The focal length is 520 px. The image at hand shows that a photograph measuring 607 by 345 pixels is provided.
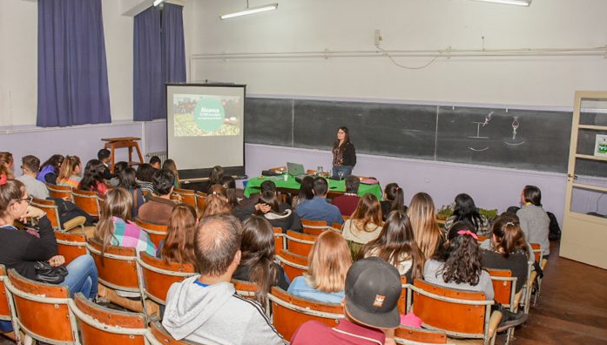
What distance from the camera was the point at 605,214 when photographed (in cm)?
705

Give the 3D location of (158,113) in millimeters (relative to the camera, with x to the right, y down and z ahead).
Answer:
(-3079, -1252, 11144)

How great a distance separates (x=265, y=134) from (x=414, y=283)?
7.82 meters

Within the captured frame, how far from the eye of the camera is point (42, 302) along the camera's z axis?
285cm

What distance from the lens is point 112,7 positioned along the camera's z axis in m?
9.95

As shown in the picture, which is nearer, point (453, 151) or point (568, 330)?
point (568, 330)

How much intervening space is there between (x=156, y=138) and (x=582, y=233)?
8193 millimetres

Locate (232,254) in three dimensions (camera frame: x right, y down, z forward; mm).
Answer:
(-305, 356, 2268)

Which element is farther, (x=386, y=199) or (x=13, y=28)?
(x=13, y=28)

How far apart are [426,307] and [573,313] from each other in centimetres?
266

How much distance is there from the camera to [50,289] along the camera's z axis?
283 centimetres

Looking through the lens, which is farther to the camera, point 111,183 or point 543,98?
point 543,98

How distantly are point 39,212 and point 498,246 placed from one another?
11.7ft

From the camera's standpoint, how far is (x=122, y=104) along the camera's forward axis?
10.4 meters

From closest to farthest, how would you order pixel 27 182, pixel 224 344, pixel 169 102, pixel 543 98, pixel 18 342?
pixel 224 344, pixel 18 342, pixel 27 182, pixel 543 98, pixel 169 102

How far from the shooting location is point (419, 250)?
3.95 meters

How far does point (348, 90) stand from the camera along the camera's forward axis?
32.2 feet

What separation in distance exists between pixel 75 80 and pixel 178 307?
8111 millimetres

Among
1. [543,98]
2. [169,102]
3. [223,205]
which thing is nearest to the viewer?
[223,205]

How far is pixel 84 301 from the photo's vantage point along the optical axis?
8.53 feet

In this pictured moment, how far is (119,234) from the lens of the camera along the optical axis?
4047 mm

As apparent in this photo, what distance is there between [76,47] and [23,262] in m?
6.77

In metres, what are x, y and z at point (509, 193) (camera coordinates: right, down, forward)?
(3.31, 0.34, 8.46)
